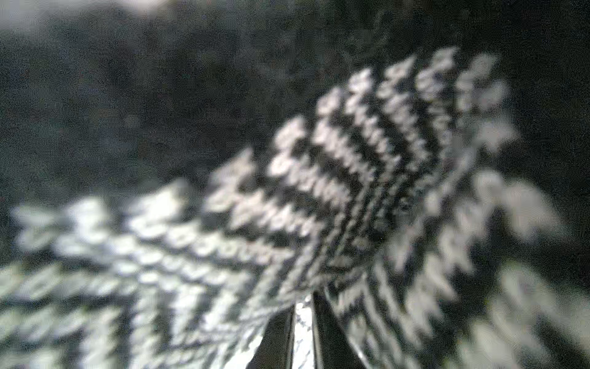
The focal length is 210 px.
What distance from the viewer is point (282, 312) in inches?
2.90

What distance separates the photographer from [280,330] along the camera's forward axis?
0.217 feet

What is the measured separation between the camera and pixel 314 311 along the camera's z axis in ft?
0.254

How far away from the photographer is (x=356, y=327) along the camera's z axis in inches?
3.12

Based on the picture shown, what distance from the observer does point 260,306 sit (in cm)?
9.5

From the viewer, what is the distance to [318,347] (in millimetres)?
64
